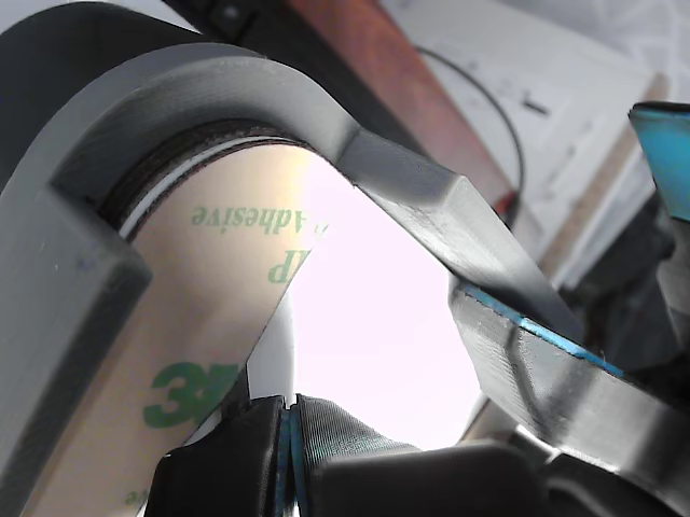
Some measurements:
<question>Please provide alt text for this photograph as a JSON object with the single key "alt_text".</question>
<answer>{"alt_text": "Close-up wrist-camera view of a tan strip with green 3M adhesive lettering beside a bright white area, framed by grey fixture-like parts, with dark gripper fingers at the bottom edge."}</answer>
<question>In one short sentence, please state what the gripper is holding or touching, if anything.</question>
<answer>The dark gripper fingertips at the bottom appear to be closed together at the edge of the printed strip, although it is not clear whether they are gripping it.</answer>
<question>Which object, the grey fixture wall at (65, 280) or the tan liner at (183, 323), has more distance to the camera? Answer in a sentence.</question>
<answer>The tan liner is more distant.</answer>
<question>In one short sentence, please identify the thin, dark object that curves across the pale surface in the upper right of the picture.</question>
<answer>It appears to be a thin, dark cable or cord.</answer>
